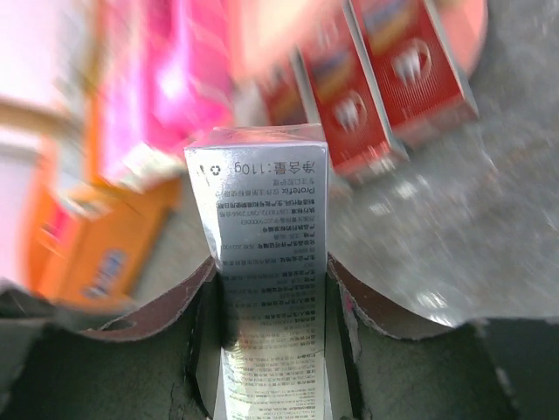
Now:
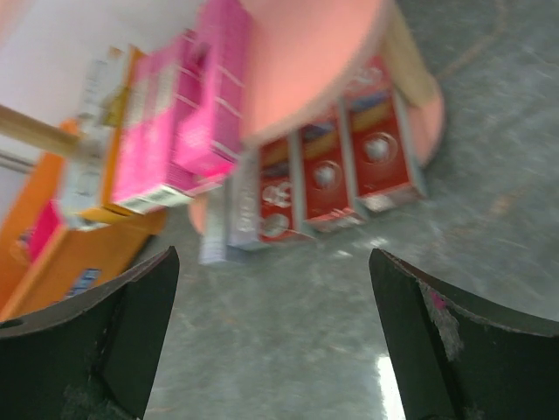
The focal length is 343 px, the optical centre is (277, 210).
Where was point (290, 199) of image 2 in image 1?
hidden
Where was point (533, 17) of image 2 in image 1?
out of view
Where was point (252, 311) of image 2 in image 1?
hidden
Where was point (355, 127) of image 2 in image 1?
[375, 46]
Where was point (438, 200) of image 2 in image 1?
[489, 122]
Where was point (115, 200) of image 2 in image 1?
[103, 176]
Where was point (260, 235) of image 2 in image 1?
hidden
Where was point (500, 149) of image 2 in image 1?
out of view
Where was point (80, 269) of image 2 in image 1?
[103, 252]
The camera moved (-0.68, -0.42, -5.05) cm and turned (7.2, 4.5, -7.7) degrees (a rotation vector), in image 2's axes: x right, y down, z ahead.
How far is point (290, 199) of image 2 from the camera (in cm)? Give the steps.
In image 1: hidden, so can't triangulate
Estimated depth ≈ 38.6 cm
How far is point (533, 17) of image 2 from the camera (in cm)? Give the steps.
In image 1: out of view, so can't triangulate
Estimated depth ≈ 34.9 cm
